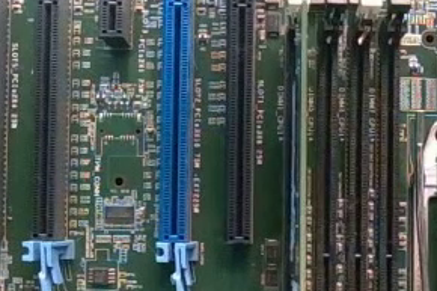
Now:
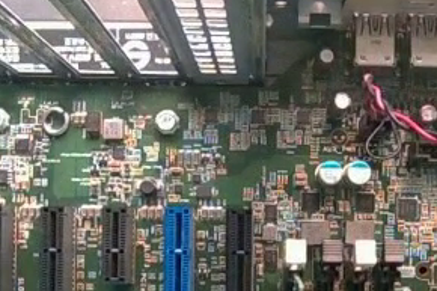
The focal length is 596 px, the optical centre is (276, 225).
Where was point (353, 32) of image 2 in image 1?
out of view
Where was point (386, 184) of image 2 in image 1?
out of view
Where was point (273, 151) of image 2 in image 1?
out of view
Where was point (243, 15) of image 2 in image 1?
out of view
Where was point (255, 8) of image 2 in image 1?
out of view
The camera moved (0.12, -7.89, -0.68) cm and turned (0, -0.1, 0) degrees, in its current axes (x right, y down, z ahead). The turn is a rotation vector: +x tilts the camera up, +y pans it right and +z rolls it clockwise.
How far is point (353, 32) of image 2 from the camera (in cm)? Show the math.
In image 1: out of view, so can't triangulate
Estimated depth ~ 19.5 cm
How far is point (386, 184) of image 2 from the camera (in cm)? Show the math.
In image 1: out of view, so can't triangulate
Estimated depth ~ 20.8 cm
